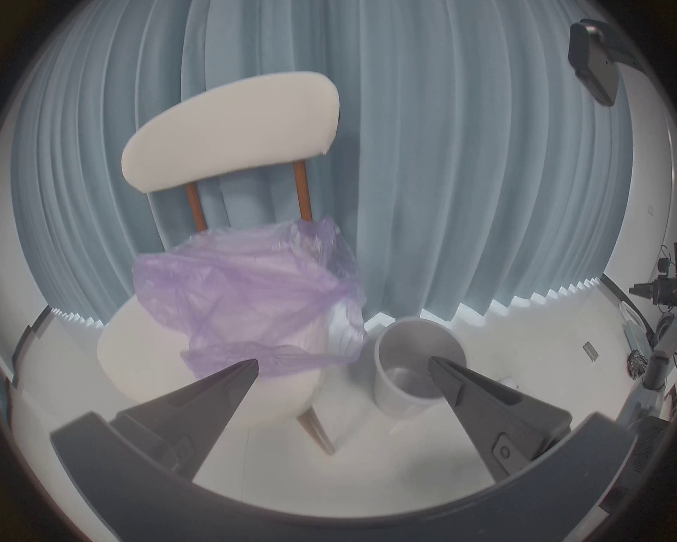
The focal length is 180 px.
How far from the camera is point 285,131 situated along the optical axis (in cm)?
27.5

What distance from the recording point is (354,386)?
53.5 centimetres

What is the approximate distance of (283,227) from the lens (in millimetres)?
318

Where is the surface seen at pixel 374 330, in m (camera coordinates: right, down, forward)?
(0.151, 0.242, 0.732)

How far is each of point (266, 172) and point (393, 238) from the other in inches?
17.10

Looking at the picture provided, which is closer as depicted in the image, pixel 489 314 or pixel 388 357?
pixel 388 357

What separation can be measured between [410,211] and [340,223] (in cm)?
21.0

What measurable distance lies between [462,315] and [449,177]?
25.94 inches

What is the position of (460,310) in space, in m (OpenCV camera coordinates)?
(0.592, 0.189, 0.779)

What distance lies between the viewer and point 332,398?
0.503 meters

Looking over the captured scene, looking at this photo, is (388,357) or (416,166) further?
(388,357)

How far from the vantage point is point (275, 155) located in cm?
32.5

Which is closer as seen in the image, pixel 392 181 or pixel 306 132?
pixel 306 132

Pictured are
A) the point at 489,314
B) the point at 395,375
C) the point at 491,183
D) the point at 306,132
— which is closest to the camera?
the point at 306,132

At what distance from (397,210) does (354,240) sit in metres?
0.167

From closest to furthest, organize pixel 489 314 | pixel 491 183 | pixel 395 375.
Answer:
pixel 491 183, pixel 395 375, pixel 489 314

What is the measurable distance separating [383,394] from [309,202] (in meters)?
0.503

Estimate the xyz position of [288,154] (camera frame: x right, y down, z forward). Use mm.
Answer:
(-98, -231, 316)

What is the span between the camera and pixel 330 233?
1.047ft

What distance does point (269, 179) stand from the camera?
464 millimetres

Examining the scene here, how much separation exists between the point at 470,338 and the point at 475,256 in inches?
14.74

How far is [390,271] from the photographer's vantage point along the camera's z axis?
0.648 metres

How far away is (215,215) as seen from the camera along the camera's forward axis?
1.403 ft
